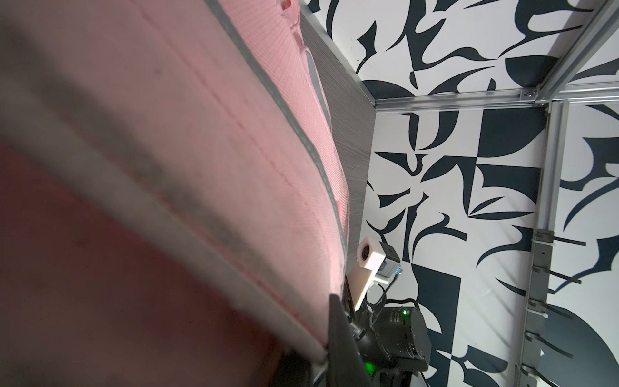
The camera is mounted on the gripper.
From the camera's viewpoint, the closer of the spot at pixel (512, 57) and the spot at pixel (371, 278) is the spot at pixel (371, 278).
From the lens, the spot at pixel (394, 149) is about 73.2 cm away.
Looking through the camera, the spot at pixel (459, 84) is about 59.0 cm away.
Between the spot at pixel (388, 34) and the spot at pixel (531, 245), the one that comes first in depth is the spot at pixel (388, 34).
